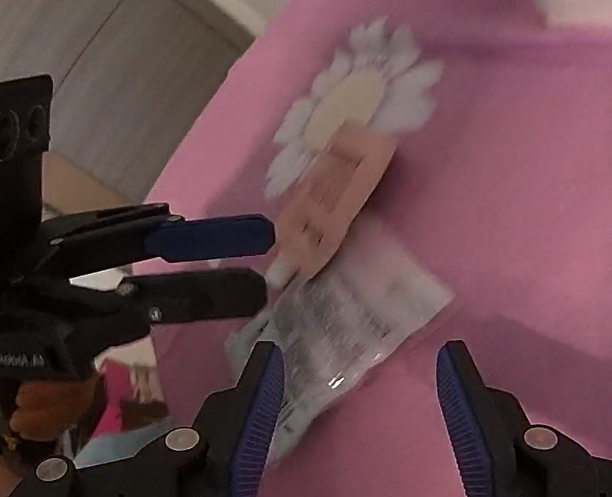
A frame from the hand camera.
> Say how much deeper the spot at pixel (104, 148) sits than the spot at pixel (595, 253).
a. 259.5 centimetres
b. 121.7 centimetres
b.
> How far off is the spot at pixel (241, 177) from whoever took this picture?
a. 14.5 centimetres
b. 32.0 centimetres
b.
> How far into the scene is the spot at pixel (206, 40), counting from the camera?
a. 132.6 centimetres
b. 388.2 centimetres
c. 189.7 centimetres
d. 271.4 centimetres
a.
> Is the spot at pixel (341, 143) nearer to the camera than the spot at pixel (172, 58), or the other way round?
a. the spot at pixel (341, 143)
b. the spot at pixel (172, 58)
a.
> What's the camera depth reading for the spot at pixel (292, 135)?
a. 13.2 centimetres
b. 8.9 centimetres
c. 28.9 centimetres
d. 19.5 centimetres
c.
